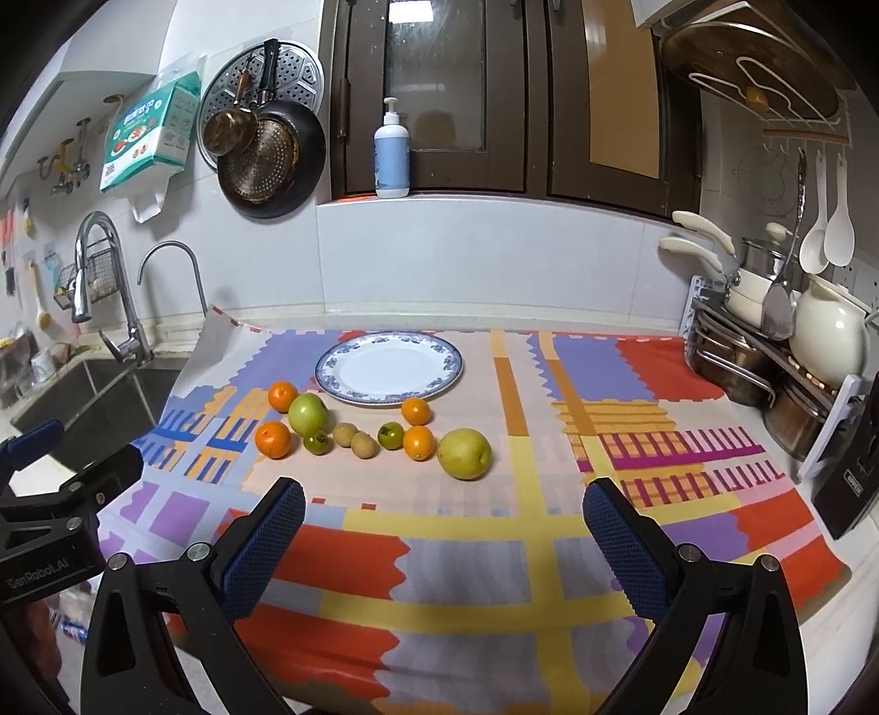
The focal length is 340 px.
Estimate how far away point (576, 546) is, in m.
0.242
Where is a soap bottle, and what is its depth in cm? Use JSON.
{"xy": [391, 137], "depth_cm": 43.8}
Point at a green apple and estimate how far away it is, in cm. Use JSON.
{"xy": [462, 452], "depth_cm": 29.5}
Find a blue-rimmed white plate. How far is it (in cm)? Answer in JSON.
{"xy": [389, 368], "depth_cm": 49.5}
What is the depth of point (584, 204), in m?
0.529
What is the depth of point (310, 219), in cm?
50.9
